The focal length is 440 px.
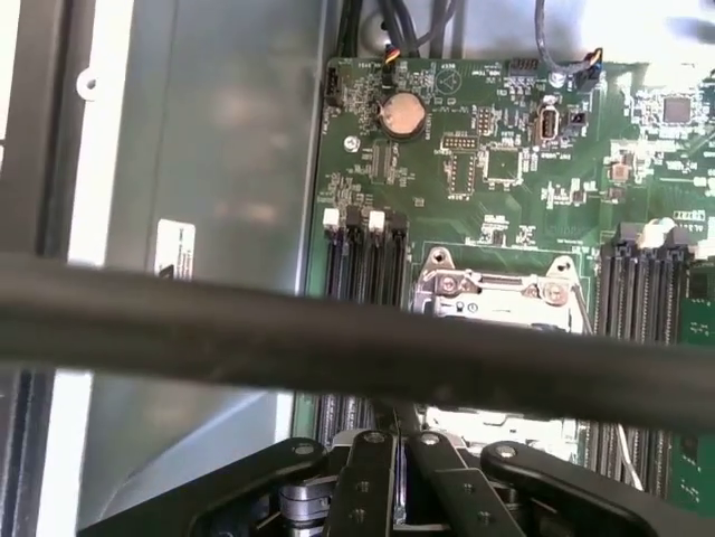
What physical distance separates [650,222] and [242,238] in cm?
17.6

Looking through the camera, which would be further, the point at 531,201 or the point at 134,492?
the point at 531,201

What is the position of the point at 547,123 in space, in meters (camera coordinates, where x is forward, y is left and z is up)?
(0.191, -0.083, 0.065)

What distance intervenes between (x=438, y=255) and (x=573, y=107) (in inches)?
3.60

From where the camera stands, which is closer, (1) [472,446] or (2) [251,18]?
(2) [251,18]

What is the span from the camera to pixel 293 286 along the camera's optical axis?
20.5 centimetres

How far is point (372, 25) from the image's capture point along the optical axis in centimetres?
23.1

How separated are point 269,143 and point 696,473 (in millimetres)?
207

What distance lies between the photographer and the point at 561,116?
200mm

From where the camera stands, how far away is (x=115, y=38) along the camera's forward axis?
68 millimetres

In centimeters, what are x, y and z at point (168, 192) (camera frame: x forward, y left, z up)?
(10.1, 4.4, 1.9)

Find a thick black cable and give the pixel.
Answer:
(334, 337)

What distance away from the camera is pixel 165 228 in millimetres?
101

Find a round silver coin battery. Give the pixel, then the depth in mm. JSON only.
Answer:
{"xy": [402, 113], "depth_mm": 207}

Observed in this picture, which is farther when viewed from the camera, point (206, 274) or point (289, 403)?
point (289, 403)

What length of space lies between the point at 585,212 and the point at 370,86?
4.62 inches

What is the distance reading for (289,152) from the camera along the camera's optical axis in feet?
0.61

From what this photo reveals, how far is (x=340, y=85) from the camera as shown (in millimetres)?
216

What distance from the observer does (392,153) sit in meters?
0.21
